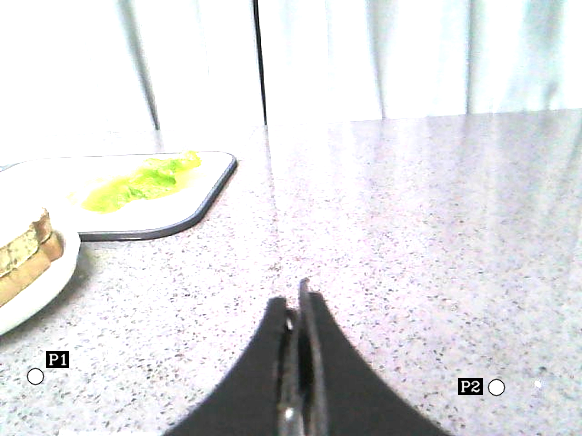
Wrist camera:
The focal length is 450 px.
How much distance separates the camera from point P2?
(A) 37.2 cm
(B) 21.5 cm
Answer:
B
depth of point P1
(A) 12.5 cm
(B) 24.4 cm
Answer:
B
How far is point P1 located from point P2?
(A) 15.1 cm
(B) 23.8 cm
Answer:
B
